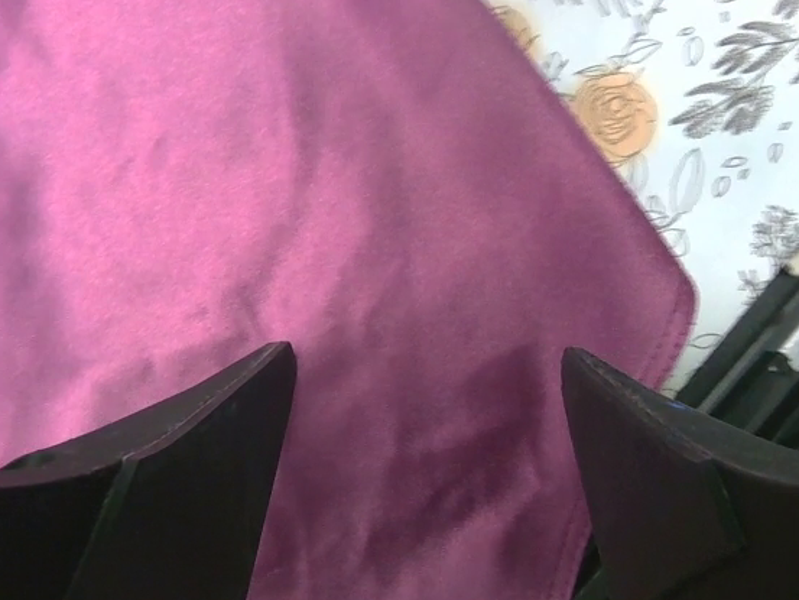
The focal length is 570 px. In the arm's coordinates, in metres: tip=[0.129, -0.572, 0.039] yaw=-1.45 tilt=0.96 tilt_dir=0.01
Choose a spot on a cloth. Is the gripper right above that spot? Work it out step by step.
Cloth: pixel (250, 142)
Spot straight below the gripper: (420, 358)
Gap right in the image ≈ -0.048 m
Gap up in the image ≈ 0.059 m
Image right, in the arm's axes = (cos(yaw), sin(yaw)) = (cos(-1.45), sin(-1.45)) = (0.121, -0.993)
Image up, in the arm's axes = (-sin(yaw), cos(yaw)) = (0.993, 0.121)
Move = gap right · image right + gap up · image up = -0.048 · (0.121, -0.993) + 0.059 · (0.993, 0.121) = (0.053, 0.055) m
New position = tip + move = (0.129, -0.572) + (0.053, 0.055) = (0.182, -0.517) m
Length of the move = √(0.053² + 0.055²) = 0.076 m
Lined up (within 0.02 m)? 0.076 ≥ 0.02, so no
